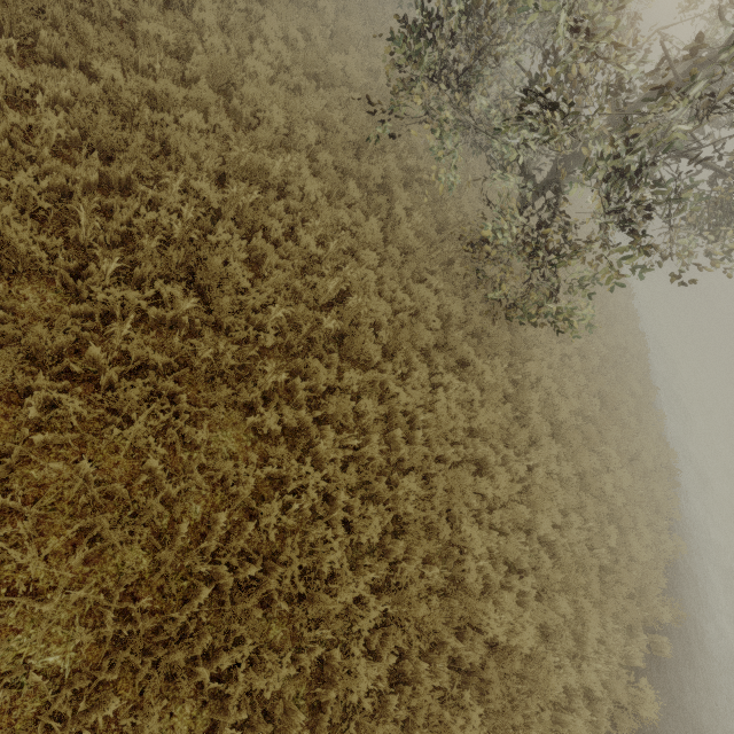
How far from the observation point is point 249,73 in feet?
26.5

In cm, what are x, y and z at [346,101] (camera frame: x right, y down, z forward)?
(-56, -747, 1033)

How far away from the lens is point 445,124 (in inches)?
296

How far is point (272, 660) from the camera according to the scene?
401cm

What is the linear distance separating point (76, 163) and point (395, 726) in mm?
8303

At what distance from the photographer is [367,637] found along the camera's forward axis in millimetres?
4906

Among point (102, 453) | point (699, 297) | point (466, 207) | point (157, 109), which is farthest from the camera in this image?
point (699, 297)

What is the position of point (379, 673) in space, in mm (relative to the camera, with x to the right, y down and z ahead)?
(152, 3879, 4641)

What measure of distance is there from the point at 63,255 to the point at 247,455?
326 cm

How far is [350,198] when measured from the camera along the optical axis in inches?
335

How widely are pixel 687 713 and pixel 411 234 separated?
13.8m

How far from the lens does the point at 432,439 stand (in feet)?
22.7

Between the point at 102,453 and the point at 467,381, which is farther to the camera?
the point at 467,381

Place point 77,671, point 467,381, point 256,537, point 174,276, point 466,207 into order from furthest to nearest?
point 466,207
point 467,381
point 174,276
point 256,537
point 77,671

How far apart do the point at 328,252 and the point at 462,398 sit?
4.17 m

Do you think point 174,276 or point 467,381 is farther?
point 467,381

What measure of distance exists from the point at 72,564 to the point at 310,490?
2.46m

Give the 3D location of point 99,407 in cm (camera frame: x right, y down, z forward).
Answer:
(-303, 46, 415)

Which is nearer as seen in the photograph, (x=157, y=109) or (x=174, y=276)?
(x=174, y=276)

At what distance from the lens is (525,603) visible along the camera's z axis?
6863 millimetres

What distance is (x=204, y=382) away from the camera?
197 inches

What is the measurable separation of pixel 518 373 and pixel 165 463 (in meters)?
8.99

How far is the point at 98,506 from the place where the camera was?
3.81 metres
